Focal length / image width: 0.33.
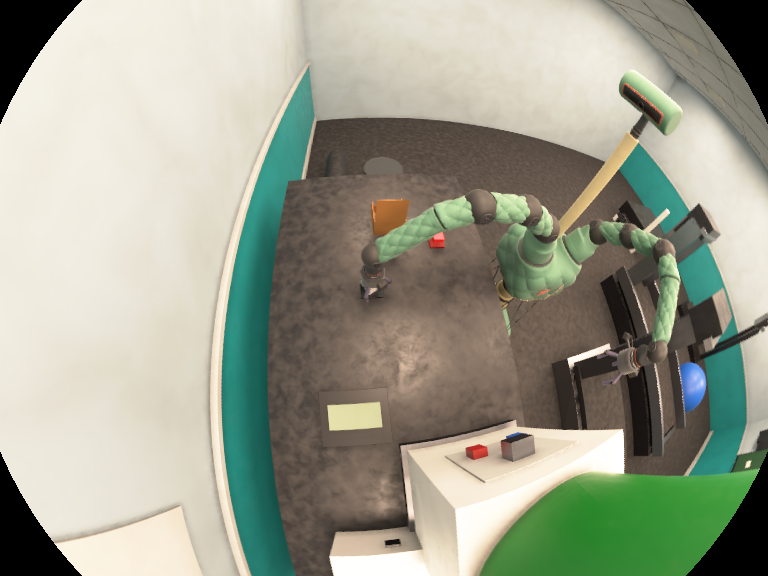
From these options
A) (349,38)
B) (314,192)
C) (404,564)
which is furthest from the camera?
(349,38)

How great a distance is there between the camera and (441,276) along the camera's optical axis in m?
1.048

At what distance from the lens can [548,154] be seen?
10.622 ft

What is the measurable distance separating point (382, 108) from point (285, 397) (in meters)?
3.786

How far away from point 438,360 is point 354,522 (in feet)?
2.294

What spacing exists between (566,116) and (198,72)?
5160 millimetres

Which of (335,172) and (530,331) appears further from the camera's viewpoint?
(335,172)

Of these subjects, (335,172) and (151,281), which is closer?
(151,281)

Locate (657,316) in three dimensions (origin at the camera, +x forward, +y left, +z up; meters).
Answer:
(0.432, -0.830, -0.087)

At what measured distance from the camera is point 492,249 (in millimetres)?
2221

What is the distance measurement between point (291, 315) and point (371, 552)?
0.901 metres

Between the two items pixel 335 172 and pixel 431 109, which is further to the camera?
pixel 431 109

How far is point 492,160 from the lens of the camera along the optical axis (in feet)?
9.480

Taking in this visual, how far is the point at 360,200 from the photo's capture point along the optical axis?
120.9 centimetres

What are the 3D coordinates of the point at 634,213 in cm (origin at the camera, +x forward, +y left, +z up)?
(229.4, -373.7, 111.1)

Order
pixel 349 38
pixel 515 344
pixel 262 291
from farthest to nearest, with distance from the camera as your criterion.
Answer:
1. pixel 349 38
2. pixel 515 344
3. pixel 262 291

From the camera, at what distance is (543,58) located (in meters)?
2.033

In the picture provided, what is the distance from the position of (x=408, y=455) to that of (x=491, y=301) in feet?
2.285

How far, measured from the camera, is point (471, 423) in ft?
2.609

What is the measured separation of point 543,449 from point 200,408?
98.4 centimetres

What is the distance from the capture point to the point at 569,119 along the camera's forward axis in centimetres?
295.0

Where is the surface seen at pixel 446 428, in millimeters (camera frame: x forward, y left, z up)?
(787, -224, -504)

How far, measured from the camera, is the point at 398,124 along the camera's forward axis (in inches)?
122.48
